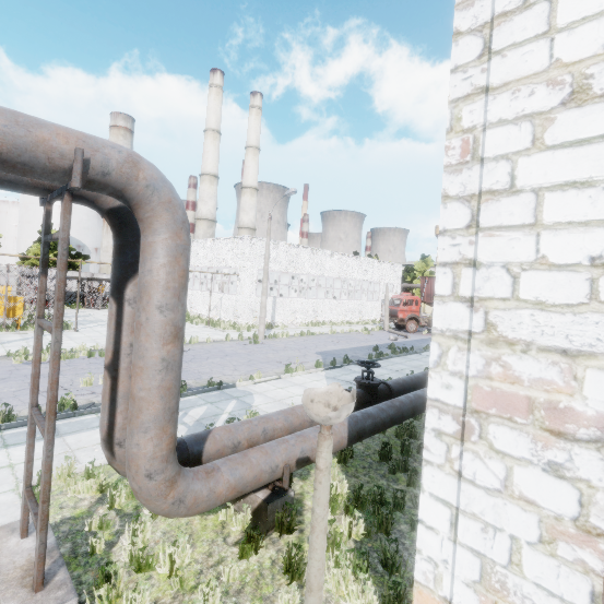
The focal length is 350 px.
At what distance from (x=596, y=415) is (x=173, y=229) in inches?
163

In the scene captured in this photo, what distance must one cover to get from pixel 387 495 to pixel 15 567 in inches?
226

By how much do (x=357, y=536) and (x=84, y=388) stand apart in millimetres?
10327

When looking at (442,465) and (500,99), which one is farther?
(442,465)

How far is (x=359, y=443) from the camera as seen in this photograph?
362 inches

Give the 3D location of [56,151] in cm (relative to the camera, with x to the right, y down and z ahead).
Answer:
(-233, -143, 326)

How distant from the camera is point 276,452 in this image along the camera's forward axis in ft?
19.0

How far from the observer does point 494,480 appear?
245cm

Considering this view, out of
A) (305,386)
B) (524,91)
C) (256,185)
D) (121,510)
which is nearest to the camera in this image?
(524,91)

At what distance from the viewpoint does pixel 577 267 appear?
6.96 ft

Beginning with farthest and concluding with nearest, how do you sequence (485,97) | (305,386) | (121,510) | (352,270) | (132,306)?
(352,270) → (305,386) → (121,510) → (132,306) → (485,97)

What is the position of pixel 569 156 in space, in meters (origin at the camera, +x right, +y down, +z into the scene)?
(1.69, -0.92, 2.14)

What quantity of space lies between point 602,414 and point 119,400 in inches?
204

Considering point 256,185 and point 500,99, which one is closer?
point 500,99

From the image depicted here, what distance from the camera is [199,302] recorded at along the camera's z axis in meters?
35.3

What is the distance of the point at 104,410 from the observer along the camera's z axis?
4.97 m

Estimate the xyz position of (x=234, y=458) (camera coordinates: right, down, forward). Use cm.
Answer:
(-102, 234, 540)

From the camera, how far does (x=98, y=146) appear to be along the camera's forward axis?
352 centimetres

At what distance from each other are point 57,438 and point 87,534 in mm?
3829

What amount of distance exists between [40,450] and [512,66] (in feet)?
33.4

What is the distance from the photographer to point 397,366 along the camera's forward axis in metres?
19.0

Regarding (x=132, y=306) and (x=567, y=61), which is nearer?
(x=567, y=61)

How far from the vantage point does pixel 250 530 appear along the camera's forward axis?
5.30 meters
